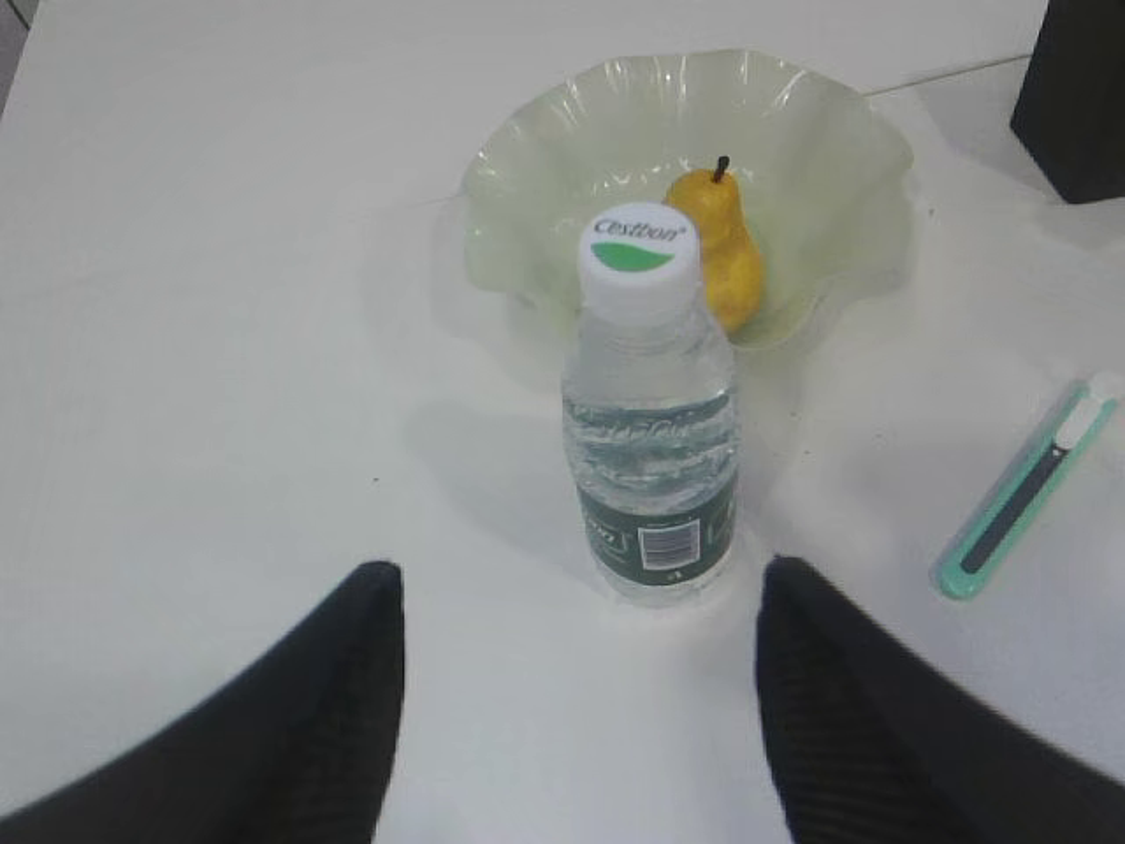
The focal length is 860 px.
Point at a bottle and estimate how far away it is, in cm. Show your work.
Position in the image: (651, 408)
Opposite edges: (563, 410), (733, 396)
Size in pixels = √((733 - 563)² + (410 - 396)²) = 171 px
Physical size ≈ 5.2 cm
Depth = focal length · physical size / size in pixels = 860 · 5.2 / 171 = 26.2 cm
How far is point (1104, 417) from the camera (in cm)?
36.8
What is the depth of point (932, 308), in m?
0.424
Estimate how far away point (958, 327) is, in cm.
41.5
